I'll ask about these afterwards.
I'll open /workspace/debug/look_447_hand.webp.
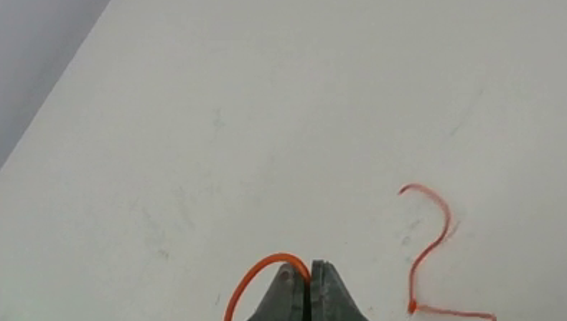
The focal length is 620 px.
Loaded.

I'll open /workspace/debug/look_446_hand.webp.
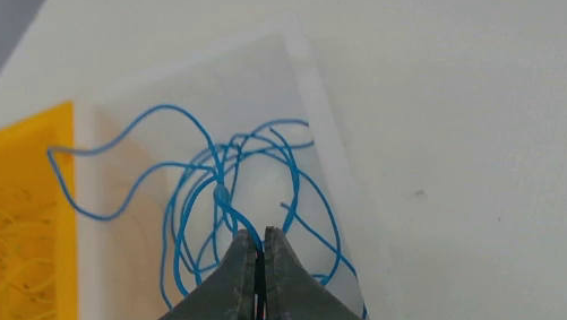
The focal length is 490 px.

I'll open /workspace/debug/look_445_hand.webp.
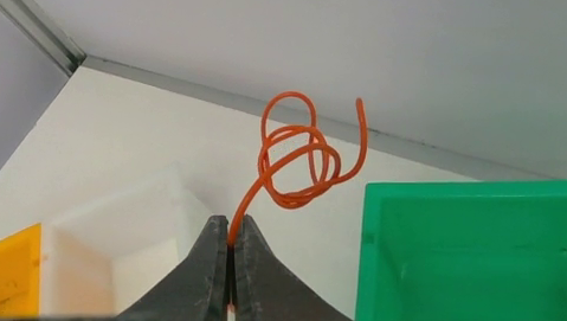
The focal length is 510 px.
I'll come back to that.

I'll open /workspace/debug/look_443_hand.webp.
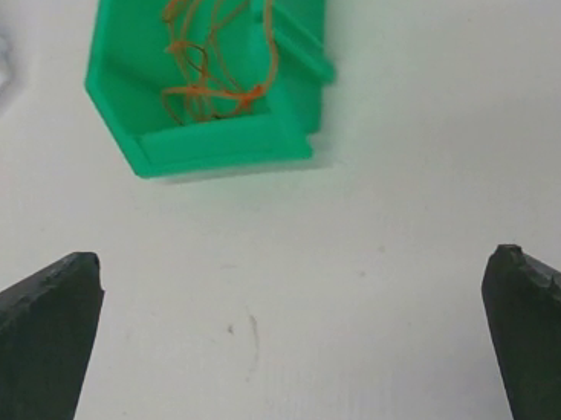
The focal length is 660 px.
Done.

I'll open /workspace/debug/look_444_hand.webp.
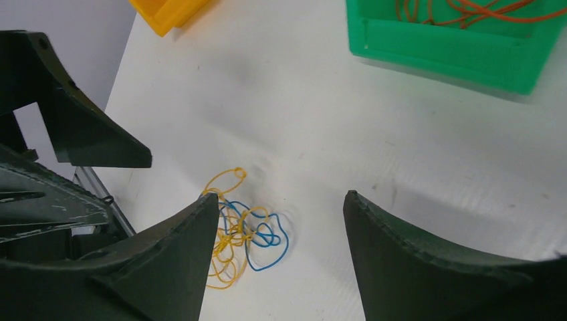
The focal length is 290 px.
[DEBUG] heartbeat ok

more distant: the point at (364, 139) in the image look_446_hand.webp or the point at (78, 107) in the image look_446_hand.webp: point at (364, 139) in the image look_446_hand.webp
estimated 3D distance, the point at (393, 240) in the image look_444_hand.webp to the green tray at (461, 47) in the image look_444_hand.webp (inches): 5.6
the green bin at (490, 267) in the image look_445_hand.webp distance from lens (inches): 13.0
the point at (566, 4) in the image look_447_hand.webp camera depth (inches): 12.6
